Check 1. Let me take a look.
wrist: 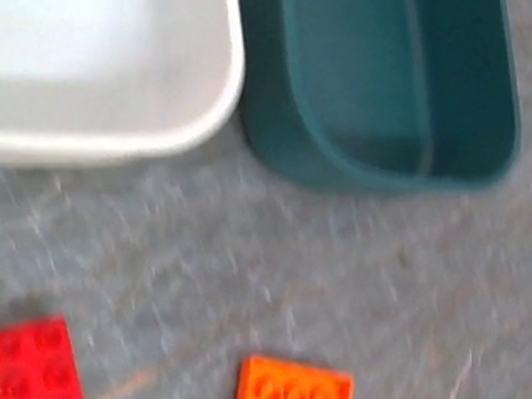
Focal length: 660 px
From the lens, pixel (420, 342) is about 39.4 centimetres away.
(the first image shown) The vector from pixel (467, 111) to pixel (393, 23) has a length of 7.9 centimetres.
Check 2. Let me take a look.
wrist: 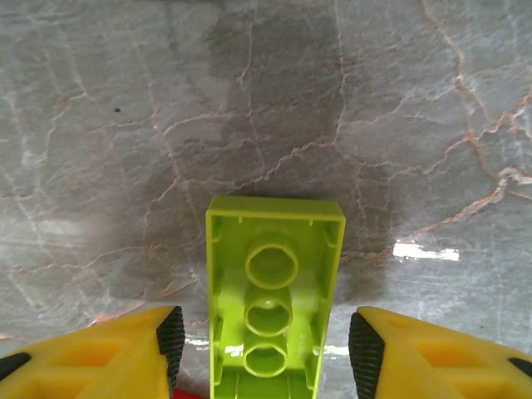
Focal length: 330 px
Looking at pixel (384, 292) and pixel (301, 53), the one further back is pixel (384, 292).
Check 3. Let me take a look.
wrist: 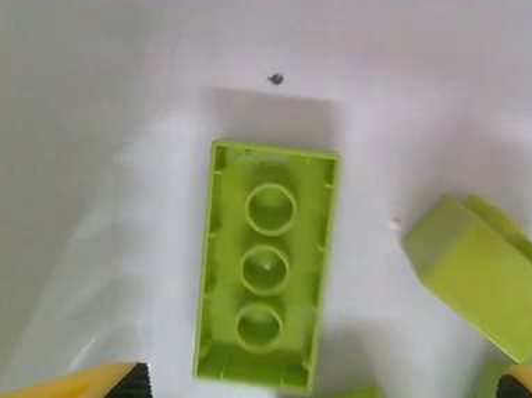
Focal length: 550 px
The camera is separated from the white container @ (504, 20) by 13.2 centimetres.
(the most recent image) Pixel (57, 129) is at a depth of 11.2 centimetres.
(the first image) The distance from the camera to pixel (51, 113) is 30.3 centimetres.
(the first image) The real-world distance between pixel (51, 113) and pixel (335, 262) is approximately 16.9 centimetres.
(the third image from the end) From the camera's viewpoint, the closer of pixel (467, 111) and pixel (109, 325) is pixel (109, 325).
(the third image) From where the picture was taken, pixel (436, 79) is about 13.7 centimetres away.
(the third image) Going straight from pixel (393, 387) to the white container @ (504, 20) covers 10.5 centimetres.
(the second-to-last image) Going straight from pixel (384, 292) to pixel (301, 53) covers 7.2 centimetres.
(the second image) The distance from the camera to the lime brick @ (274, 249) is 8.4 centimetres.
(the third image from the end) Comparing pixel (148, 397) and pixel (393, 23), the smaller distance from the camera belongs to pixel (148, 397).
